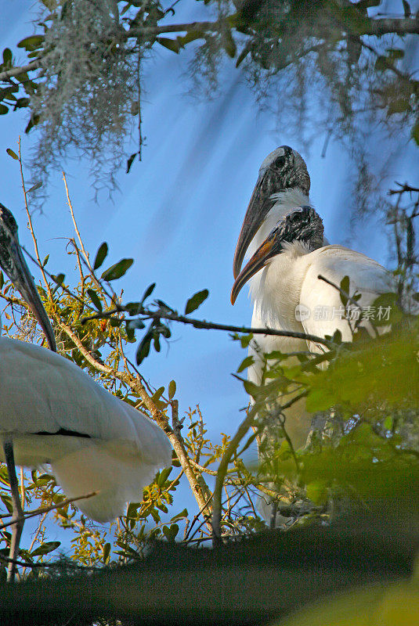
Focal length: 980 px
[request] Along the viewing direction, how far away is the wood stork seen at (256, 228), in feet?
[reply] Roughly 6.8 ft.
